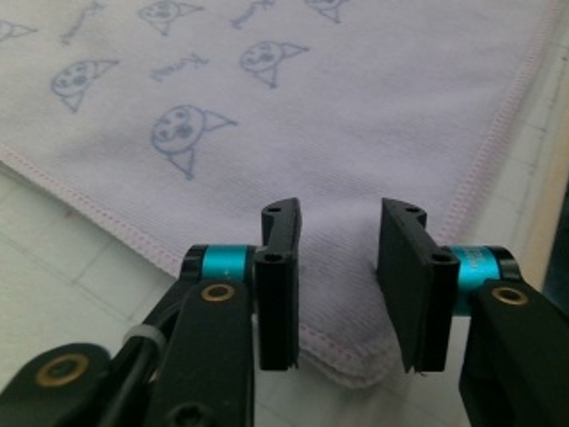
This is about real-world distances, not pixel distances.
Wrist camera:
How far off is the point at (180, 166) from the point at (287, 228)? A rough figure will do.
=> Approximately 77 millimeters.
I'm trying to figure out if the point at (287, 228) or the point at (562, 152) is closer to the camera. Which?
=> The point at (287, 228).
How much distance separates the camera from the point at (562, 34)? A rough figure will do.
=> Approximately 180 millimeters.
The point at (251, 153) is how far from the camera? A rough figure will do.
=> Approximately 147 millimeters.
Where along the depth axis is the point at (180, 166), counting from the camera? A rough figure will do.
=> Approximately 148 millimeters.
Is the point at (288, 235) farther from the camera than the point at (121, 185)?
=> No.
